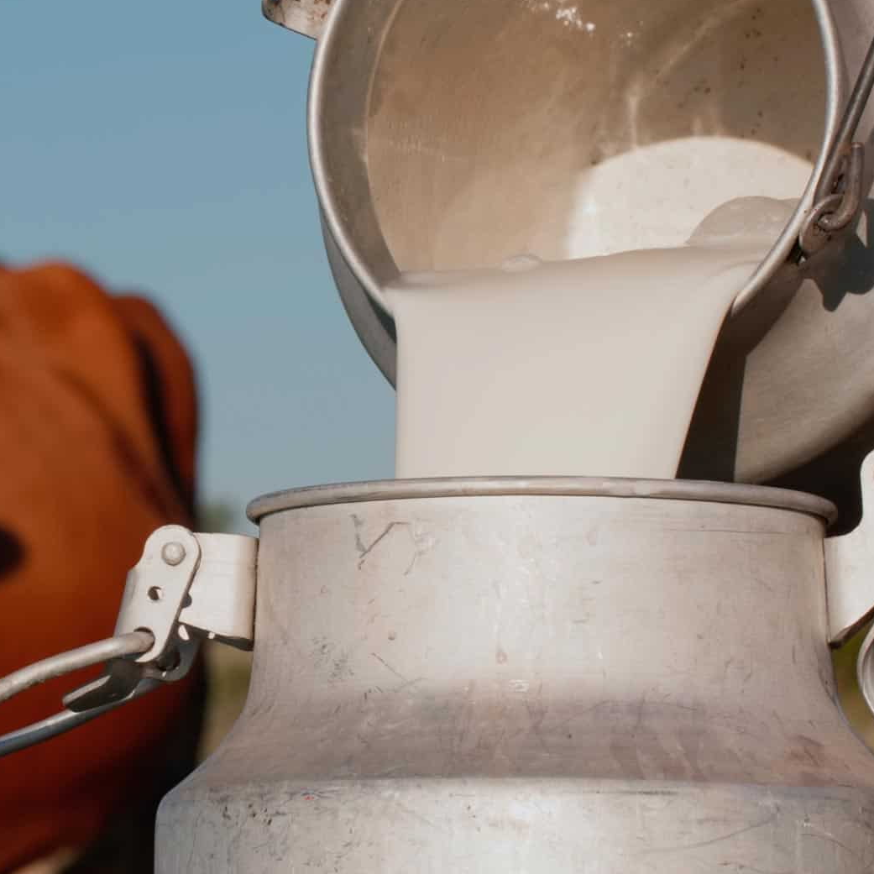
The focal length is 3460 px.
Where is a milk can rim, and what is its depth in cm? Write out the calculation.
Position in the image: (543, 486)
Endpoints: (259, 497), (834, 507)
Apparent span = sqrt((834 - 259)^2 + (507 - 497)^2) = 575 px
Real span ≈ 17.4 cm
Depth = focal length * real span / apparent span = 3460 * 17.4 / 575 = 104.7 cm
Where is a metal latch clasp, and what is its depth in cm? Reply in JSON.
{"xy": [139, 641], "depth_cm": 110.2}
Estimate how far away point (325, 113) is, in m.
1.220
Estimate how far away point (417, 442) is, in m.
1.137
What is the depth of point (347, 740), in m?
1.045
